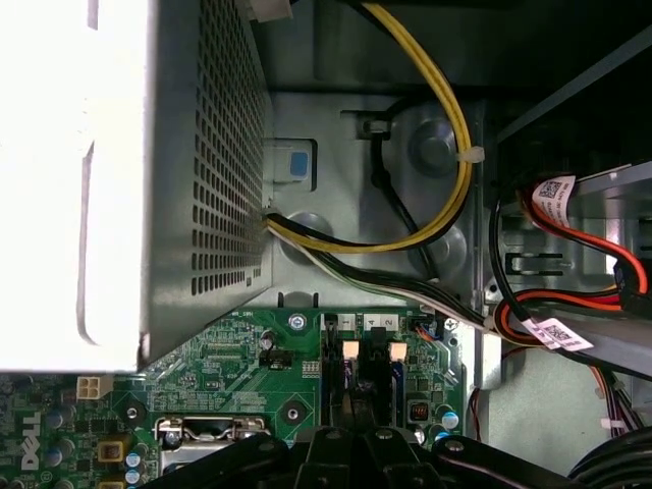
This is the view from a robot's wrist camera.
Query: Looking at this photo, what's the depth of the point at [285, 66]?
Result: 17.8 cm
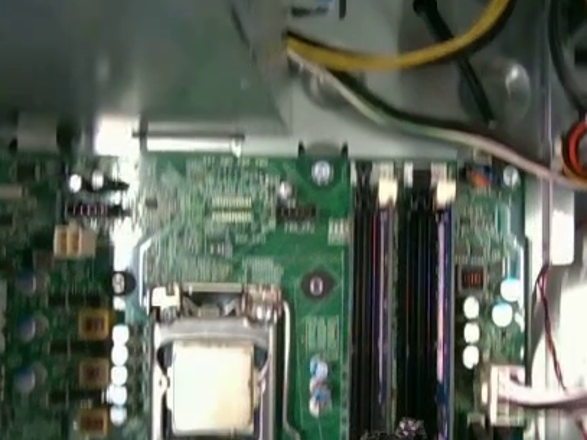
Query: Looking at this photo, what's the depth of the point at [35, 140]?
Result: 23.8 cm
